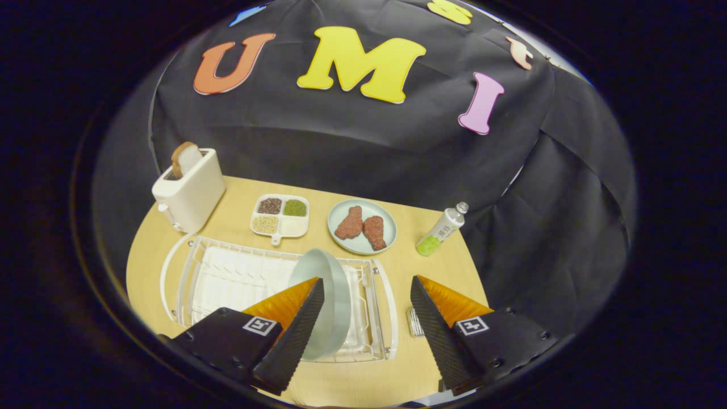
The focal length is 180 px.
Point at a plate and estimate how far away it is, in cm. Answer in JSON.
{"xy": [356, 245], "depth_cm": 48.3}
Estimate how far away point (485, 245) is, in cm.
86.8
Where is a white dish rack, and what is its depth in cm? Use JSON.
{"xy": [235, 274], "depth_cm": 29.8}
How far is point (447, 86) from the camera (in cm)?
42.7
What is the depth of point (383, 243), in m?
0.49
